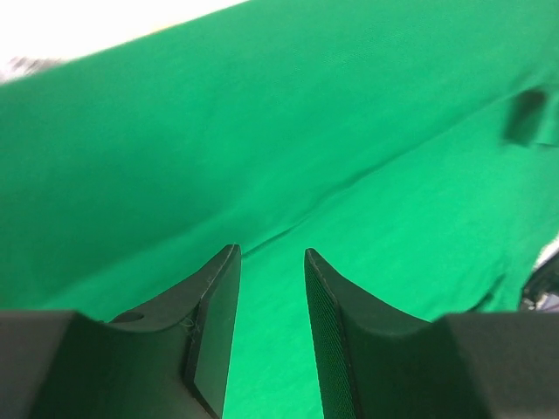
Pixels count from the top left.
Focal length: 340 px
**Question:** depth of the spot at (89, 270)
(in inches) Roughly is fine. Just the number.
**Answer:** 6

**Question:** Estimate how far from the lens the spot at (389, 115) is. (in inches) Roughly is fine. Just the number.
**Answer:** 8

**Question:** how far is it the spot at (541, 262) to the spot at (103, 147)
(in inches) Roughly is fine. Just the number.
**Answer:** 23

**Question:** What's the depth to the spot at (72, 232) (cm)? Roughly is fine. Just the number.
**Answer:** 14

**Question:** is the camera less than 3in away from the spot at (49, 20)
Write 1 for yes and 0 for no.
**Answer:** 0

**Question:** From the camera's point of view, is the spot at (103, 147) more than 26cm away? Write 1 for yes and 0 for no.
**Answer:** 0

